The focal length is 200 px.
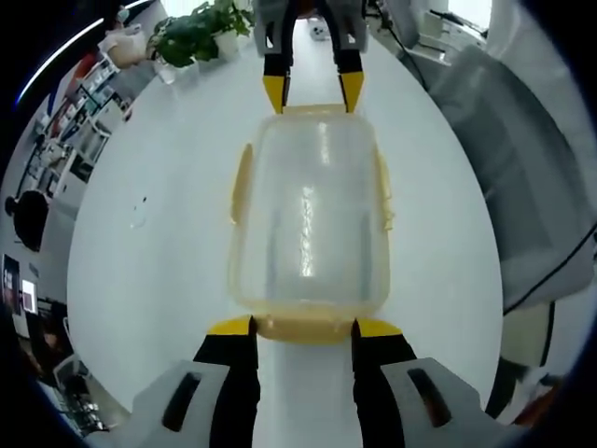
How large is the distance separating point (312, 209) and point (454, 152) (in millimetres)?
259

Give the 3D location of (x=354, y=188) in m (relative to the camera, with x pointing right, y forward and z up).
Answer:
(0.056, 0.213, 0.041)

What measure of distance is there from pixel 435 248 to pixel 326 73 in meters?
0.408

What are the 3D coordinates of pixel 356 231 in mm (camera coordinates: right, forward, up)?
(54, 197, -7)

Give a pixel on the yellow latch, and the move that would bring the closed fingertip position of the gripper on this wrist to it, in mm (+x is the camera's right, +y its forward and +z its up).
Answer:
(303, 330), offset (3, -15, -14)

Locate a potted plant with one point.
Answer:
[196,29]

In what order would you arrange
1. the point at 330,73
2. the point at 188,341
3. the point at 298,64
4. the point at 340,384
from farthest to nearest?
the point at 298,64 > the point at 330,73 > the point at 188,341 > the point at 340,384

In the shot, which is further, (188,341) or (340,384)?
(188,341)

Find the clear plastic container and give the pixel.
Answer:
(308, 216)

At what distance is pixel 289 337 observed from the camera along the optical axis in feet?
0.362

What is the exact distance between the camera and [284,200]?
220 millimetres

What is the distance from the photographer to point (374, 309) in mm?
179

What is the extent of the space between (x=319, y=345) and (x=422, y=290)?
5.07 inches

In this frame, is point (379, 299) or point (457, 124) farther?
point (457, 124)

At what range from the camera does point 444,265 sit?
0.623 ft

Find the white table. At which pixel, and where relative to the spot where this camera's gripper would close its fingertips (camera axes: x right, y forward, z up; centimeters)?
(149, 280), offset (-24.5, 11.5, -3.8)

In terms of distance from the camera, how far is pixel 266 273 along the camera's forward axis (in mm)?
199

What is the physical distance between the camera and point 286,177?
229mm

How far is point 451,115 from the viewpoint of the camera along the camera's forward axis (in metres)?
0.261

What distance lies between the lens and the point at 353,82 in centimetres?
13.9

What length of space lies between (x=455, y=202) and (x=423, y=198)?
2.13 inches
